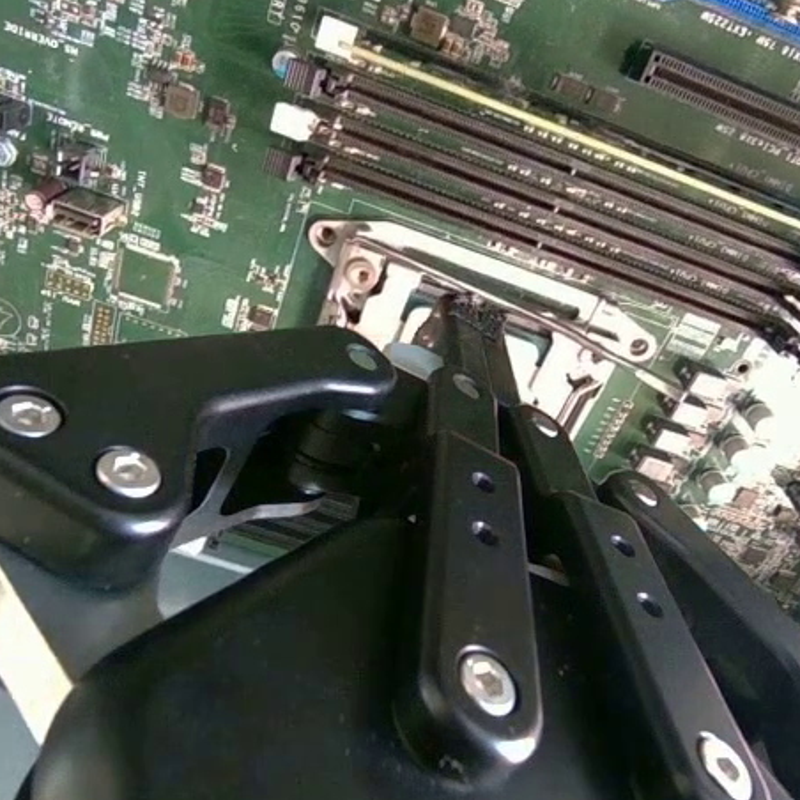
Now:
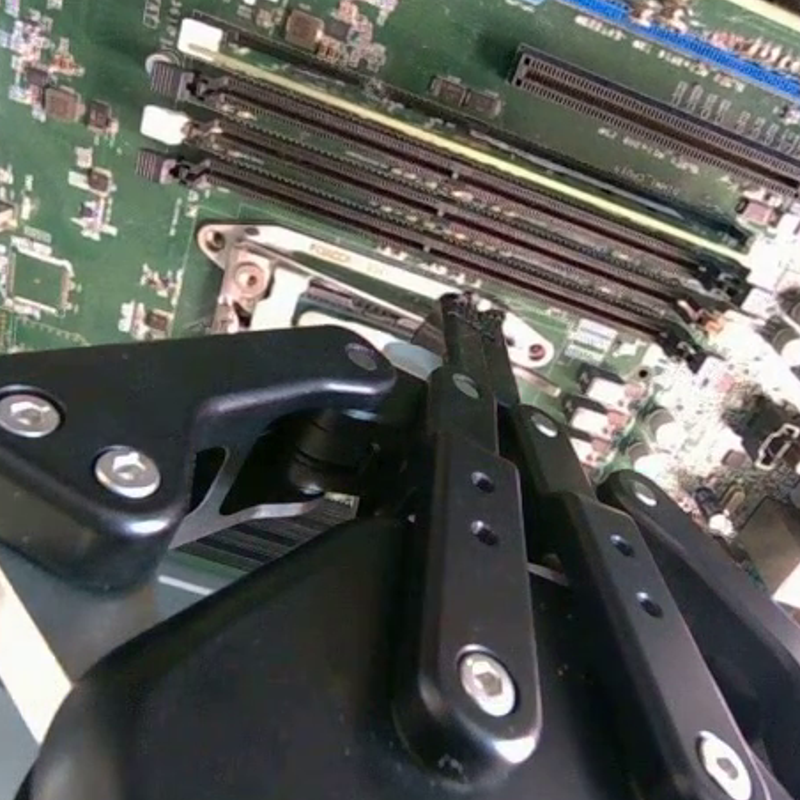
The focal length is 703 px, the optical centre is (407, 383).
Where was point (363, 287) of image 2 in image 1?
[473, 283]
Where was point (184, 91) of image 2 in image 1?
[317, 88]
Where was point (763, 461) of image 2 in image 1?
out of view
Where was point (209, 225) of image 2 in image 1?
[320, 221]
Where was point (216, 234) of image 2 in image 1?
[327, 230]
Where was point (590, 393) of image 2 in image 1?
[691, 388]
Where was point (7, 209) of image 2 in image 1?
[119, 206]
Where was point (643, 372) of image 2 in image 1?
[743, 367]
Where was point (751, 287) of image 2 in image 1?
out of view
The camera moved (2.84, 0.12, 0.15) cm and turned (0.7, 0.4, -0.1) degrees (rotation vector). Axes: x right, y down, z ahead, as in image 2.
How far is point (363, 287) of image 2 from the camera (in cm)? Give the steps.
In image 1: (473, 283)
Lens distortion: small
Corrected for the turn = (473, 283) rotated by (-0.7, -0.4, 0.1) degrees = (468, 292)
Disparity in x = 468 − 363 = 105 px
Pixels from centre = 468 − 407 = 61 px
Depth = (focal length × move right − pixels from centre × move ahead) ÷ disparity = (703 × 2.84 − 61 × 0.15) ÷ 105 = (1996.52 − 9.15) ÷ 105 = 1987.37 ÷ 105 = 18.9 cm
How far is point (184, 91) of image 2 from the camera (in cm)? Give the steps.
In image 1: (317, 88)
Lens distortion: small
Corrected for the turn = (317, 88) rotated by (-0.7, -0.4, 0.1) degrees = (313, 98)
Disparity in x = 313 − 184 = 129 px
Pixels from centre = 313 − 407 = -94 px
Depth = (focal length × move right − pixels from centre × move ahead) ÷ disparity = (703 × 2.84 − (-94) × 0.15) ÷ 129 = (1996.52 − (-14.1)) ÷ 129 = 2010.62 ÷ 129 = 15.6 cm
